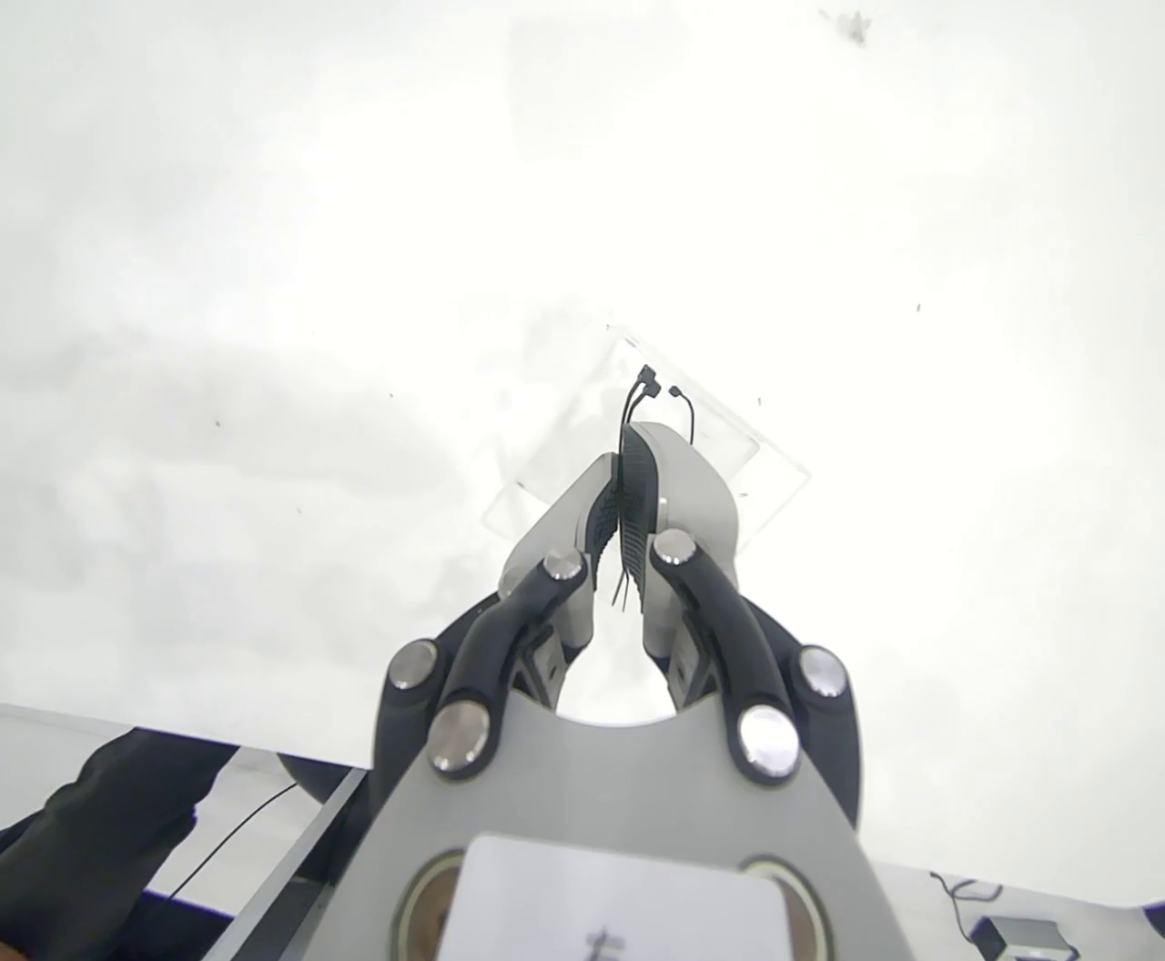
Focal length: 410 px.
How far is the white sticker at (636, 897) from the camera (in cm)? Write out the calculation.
True span ≈ 3.6 cm
Opposite edges: (454, 897), (782, 897)
Span in the image = 782 - 454 = 328 px
Distance = focal length · true span / span in the image = 410 · 3.6 / 328 = 4.5 cm
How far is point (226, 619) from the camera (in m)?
0.207
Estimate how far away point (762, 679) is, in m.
0.061
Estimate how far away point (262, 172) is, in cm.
15.4
